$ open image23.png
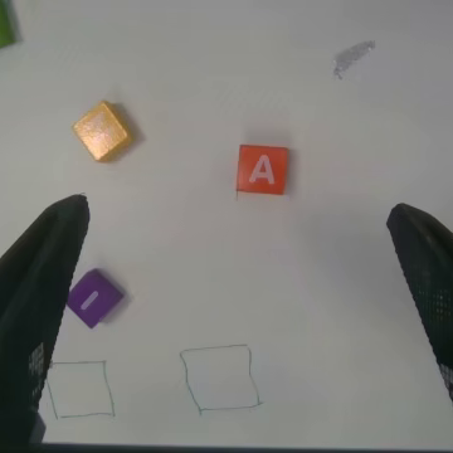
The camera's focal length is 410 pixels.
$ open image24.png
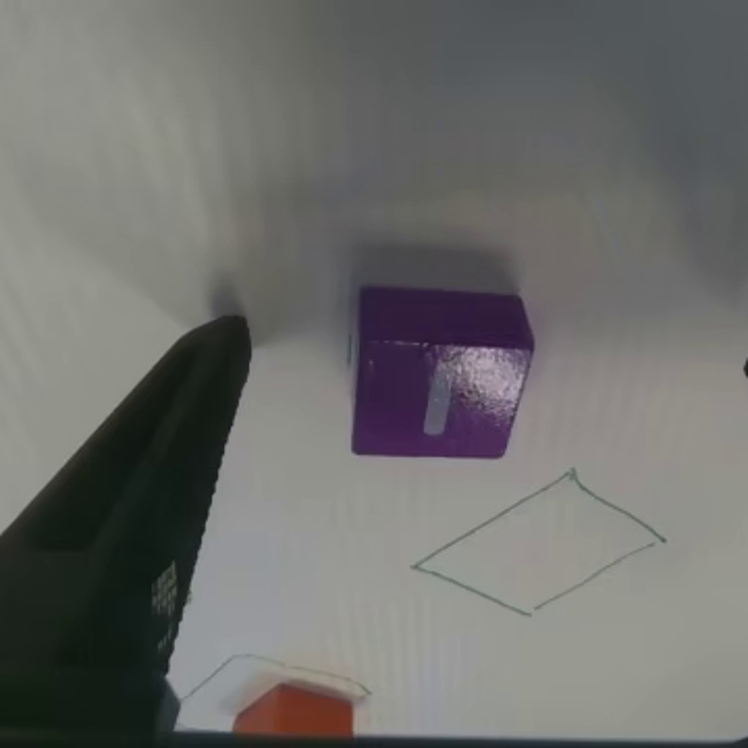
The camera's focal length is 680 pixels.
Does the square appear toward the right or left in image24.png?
right
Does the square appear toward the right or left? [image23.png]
left
